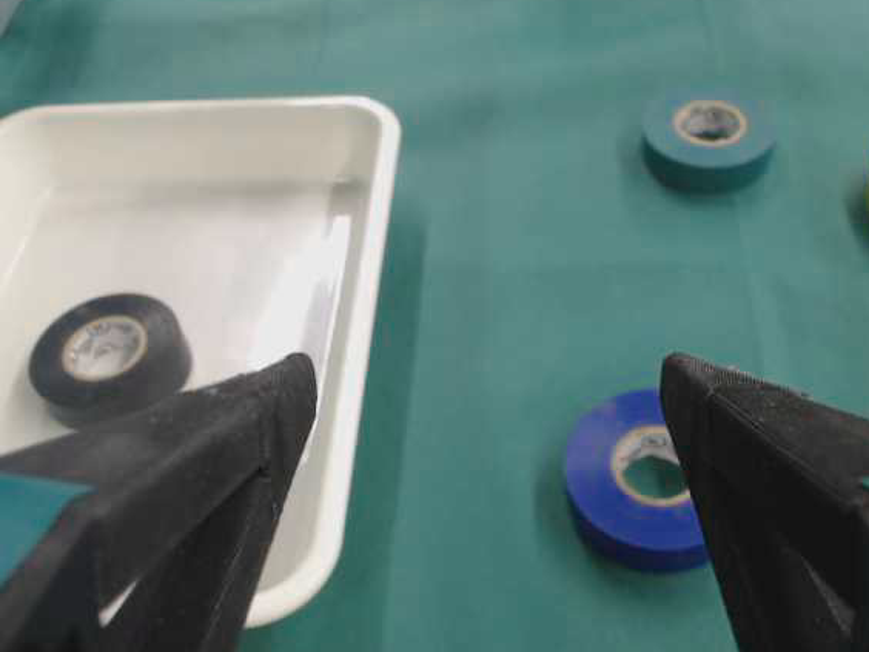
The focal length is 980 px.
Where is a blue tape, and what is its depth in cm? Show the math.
Location: (641, 535)
Endpoints: (599, 406), (652, 569)
Span in pixels = √((652 - 599)² + (569 - 406)²) = 171 px
Physical span ≈ 7.0 cm
Distance = focal length · physical span / span in pixels = 980 · 7.0 / 171 = 40.1 cm
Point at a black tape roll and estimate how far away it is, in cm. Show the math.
Location: (114, 355)
Endpoints: (39, 392), (177, 323)
Span in pixels = √((177 - 39)² + (392 - 323)²) = 154 px
Physical span ≈ 6.6 cm
Distance = focal length · physical span / span in pixels = 980 · 6.6 / 154 = 42.0 cm
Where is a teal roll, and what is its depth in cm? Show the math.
Location: (706, 134)
Endpoints: (644, 140), (774, 140)
Span in pixels = 774 - 644 = 130 px
Physical span ≈ 6.7 cm
Distance = focal length · physical span / span in pixels = 980 · 6.7 / 130 = 50.5 cm
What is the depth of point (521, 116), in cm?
56.8
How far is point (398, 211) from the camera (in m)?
0.523
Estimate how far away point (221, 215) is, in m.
0.527
